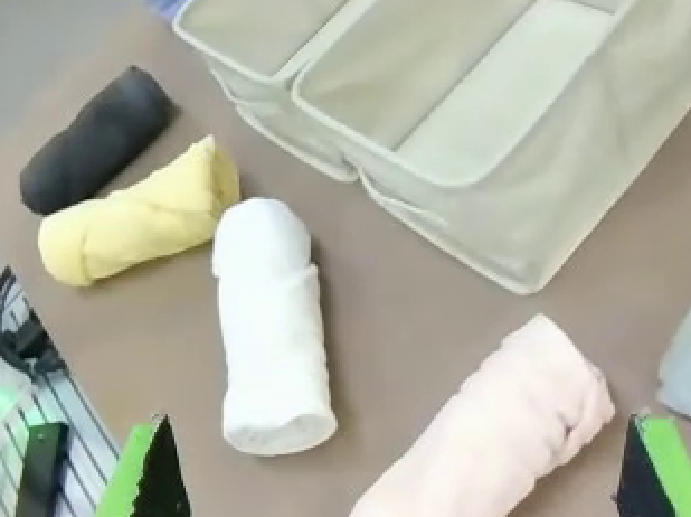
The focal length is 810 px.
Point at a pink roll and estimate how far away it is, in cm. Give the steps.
Location: (479, 464)
Edges: (422, 435), (507, 514)
Size in pixels = √((507 - 422)² + (514 - 435)²) = 116 px
True size ≈ 7.3 cm
Depth = focal length × true size / size in pixels = 810 × 7.3 / 116 = 51.0 cm
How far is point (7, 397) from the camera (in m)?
1.005
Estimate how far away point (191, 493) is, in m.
0.642
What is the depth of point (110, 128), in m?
0.892
